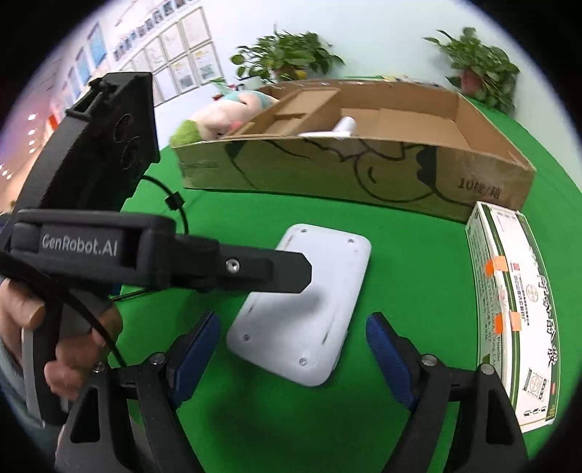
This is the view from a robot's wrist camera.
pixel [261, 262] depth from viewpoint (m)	0.090
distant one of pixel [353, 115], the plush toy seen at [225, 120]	pixel [353, 115]
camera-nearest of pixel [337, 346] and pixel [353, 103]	pixel [337, 346]
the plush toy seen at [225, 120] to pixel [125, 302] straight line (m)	0.235
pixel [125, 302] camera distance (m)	0.186
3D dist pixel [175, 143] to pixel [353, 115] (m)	0.333
